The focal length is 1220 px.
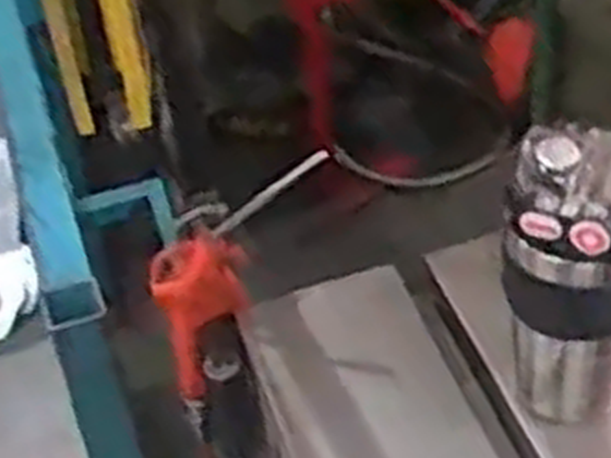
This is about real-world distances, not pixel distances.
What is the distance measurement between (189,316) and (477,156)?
5.126 feet

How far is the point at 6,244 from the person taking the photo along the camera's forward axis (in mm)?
1289

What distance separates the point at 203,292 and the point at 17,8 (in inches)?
20.78

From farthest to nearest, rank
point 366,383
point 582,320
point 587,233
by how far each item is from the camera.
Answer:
1. point 366,383
2. point 582,320
3. point 587,233

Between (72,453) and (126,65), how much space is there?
0.57 m

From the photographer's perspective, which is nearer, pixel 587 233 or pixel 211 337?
pixel 587 233

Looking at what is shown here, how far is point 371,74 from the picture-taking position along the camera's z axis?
2.44m

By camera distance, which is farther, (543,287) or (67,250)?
(67,250)

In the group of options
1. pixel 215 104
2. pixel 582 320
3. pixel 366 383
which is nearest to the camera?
pixel 582 320

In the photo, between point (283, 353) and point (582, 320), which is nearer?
point (582, 320)

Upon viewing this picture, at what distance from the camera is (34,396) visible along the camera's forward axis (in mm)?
1220

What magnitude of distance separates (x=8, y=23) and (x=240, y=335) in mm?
571

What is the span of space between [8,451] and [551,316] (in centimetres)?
69.5

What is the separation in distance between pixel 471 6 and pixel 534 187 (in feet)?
6.08

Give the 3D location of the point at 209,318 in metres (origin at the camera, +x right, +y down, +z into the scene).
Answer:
(-0.065, 0.061, 0.834)

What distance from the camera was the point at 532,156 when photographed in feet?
2.12

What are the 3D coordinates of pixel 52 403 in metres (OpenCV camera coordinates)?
(-0.250, 0.173, 1.216)

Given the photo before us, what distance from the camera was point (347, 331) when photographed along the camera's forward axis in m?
0.78

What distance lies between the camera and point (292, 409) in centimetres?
79.0

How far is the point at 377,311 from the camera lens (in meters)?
0.78

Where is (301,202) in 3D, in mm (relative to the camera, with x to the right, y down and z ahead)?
(-7, -51, 2328)

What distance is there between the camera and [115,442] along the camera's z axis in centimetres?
89.4

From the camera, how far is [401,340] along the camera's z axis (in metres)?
0.78
